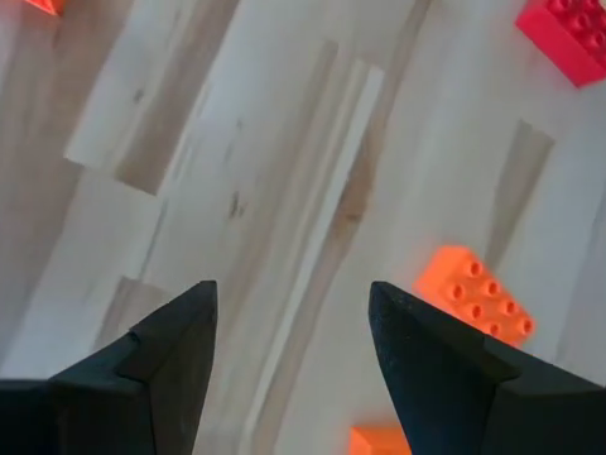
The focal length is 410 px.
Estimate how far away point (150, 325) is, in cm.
7.8
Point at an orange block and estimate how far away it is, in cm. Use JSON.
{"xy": [457, 285], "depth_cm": 21.2}
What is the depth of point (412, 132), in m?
0.233
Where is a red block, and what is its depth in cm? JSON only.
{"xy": [572, 29], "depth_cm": 23.6}
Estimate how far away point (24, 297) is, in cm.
18.2
